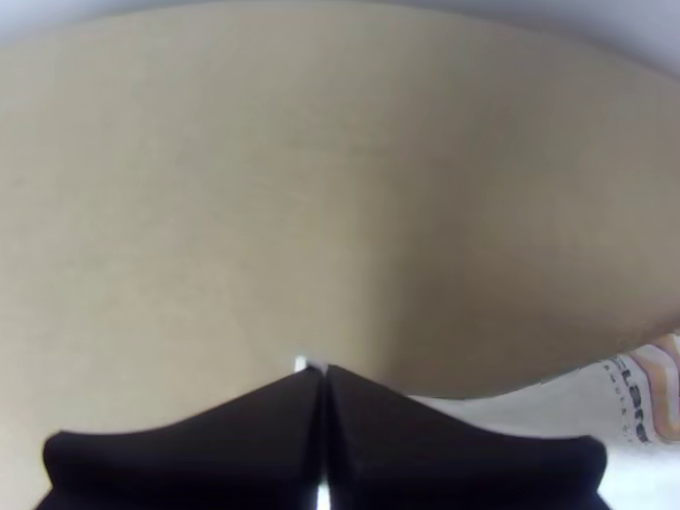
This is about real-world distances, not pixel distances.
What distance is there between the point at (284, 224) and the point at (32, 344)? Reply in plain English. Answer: The distance is about 129 mm.
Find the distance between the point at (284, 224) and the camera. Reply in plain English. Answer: I'd estimate 180 mm.
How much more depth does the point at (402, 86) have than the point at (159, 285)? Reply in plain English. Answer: About 64 mm further away.
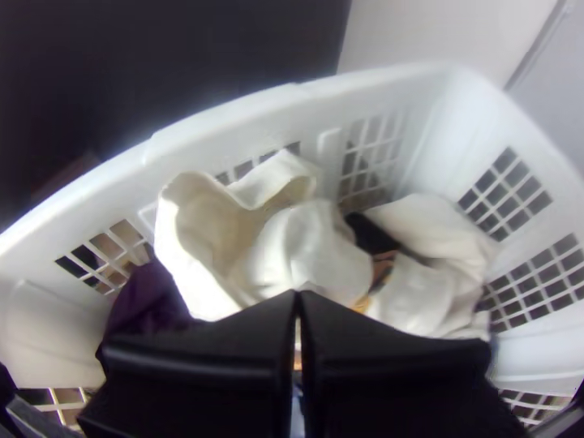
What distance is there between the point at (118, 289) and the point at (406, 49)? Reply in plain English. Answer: The distance is about 820 mm.
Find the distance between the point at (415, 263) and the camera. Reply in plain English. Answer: I'd estimate 263 mm.
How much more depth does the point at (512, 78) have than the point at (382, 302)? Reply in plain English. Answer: About 168 mm further away.
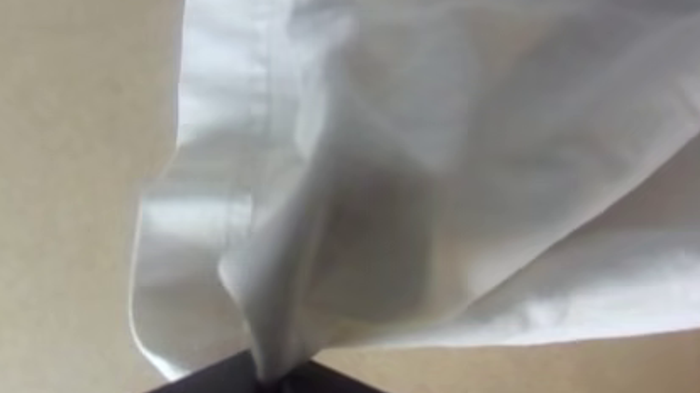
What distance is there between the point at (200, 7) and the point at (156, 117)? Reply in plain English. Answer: The distance is about 39 mm.
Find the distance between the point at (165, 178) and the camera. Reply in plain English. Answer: I'd estimate 171 mm.
